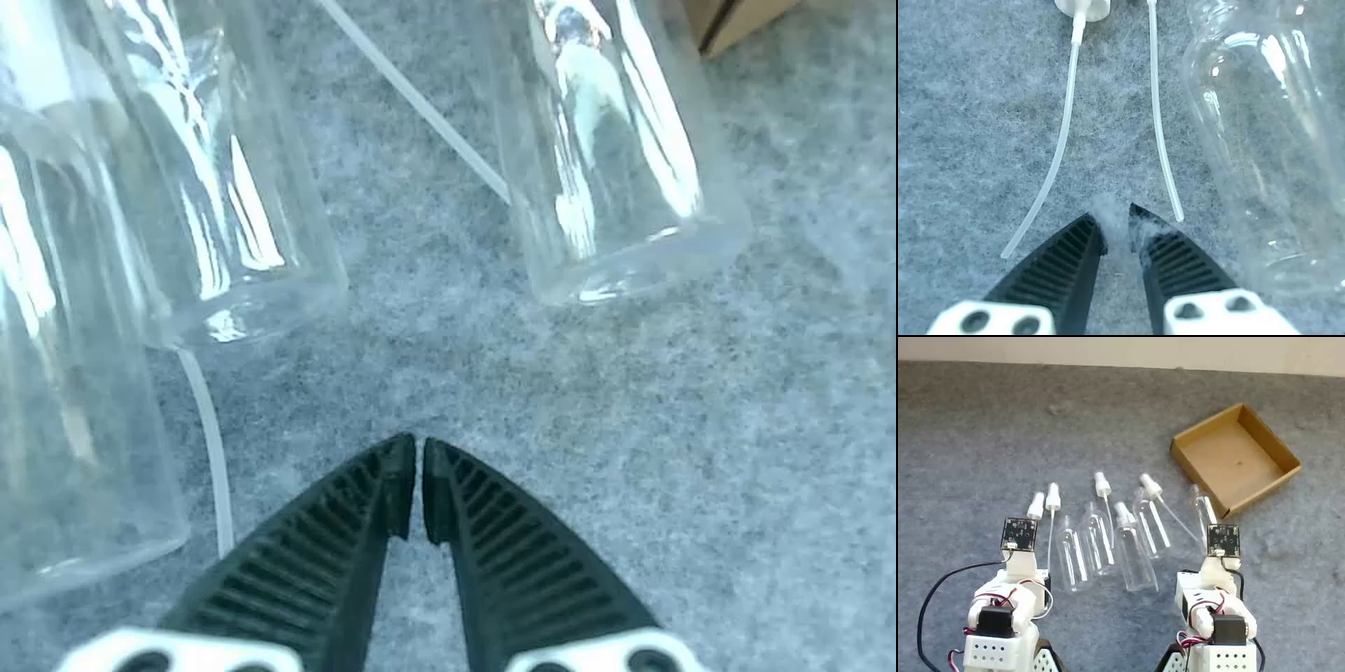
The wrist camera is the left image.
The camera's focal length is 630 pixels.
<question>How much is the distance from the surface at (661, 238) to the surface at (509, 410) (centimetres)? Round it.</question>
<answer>5 centimetres</answer>
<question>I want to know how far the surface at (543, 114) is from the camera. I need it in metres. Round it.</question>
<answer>0.15 metres</answer>
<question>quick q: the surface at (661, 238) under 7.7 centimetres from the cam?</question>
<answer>no</answer>
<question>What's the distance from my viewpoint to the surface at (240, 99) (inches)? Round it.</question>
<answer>6 inches</answer>
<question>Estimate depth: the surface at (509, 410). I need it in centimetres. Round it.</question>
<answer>14 centimetres</answer>
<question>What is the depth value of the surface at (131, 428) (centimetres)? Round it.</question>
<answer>14 centimetres</answer>
